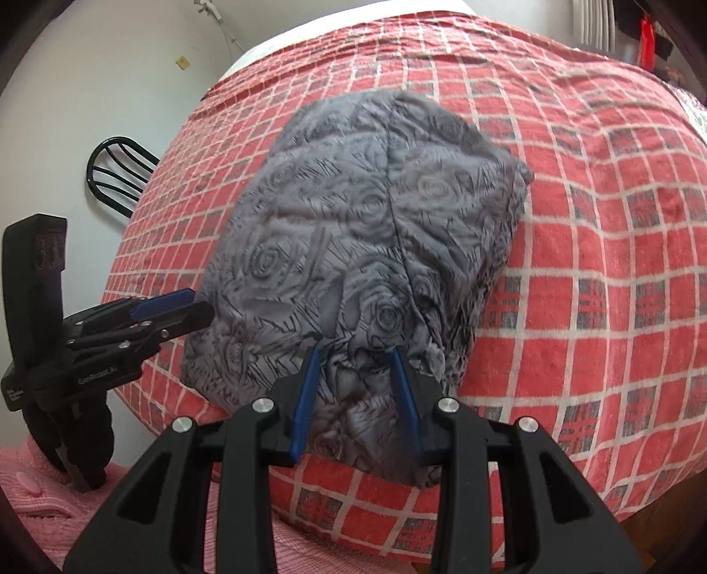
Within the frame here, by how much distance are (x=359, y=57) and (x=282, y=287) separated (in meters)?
0.526

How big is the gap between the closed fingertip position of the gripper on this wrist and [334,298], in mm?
34

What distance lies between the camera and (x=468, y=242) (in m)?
0.129

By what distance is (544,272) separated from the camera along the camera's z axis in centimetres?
17.9

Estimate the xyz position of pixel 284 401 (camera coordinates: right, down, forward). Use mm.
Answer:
(-23, 36, 82)

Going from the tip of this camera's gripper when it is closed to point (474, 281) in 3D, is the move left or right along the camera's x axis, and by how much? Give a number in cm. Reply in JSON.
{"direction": "right", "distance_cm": 6.1}

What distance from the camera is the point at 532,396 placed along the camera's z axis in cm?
15.6

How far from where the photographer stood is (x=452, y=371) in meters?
0.131

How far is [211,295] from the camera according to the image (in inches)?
6.53

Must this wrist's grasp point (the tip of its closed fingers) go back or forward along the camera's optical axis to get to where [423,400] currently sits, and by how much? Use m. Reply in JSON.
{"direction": "back", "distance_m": 0.047}

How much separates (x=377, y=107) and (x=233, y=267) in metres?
0.158

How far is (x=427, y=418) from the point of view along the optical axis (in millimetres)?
73

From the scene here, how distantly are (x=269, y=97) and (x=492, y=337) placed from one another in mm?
595

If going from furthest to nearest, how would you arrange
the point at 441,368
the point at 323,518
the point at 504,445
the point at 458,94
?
1. the point at 458,94
2. the point at 323,518
3. the point at 441,368
4. the point at 504,445

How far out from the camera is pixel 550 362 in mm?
158

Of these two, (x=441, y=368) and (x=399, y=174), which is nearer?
(x=441, y=368)

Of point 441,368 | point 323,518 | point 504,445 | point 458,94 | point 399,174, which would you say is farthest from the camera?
point 458,94

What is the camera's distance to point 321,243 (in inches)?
5.67

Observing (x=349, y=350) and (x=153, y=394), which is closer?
(x=349, y=350)

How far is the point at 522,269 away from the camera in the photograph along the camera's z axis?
0.615 feet

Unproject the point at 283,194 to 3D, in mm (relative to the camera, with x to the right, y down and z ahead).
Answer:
(-47, -64, 168)

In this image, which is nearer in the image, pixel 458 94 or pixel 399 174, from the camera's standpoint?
pixel 399 174

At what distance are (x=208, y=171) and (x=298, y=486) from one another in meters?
0.518

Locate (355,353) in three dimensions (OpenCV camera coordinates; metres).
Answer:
(0.001, 0.029, 0.125)

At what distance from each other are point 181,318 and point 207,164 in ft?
1.463

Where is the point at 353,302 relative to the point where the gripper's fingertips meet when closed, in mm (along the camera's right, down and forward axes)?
(-1, -30, 1)

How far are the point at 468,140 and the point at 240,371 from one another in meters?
0.205
